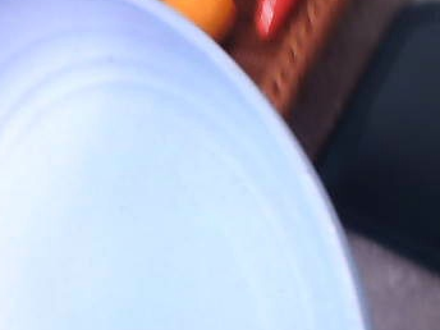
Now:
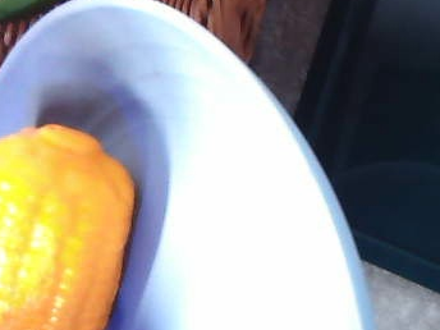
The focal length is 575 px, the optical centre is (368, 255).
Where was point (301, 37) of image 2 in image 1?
[340, 88]
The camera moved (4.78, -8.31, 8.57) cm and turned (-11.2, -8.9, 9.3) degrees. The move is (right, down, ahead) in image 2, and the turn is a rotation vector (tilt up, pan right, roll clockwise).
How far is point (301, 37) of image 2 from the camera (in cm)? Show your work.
Match in image 1: (340, 88)
Lens distortion: small
Without the rotation = (340, 88) rotated by (11.2, 8.9, -9.3) degrees = (392, -43)
Disparity in x = 392 - 301 = 91 px
Pixels from centre = 392 - 368 = 24 px
Depth = (focal length * move right - pixels from centre * move ahead) / disparity = (575 * 4.78 - 24 * 8.57) / 91 = (2748.5 - 205.68) / 91 = 2542.82 / 91 = 27.9 cm
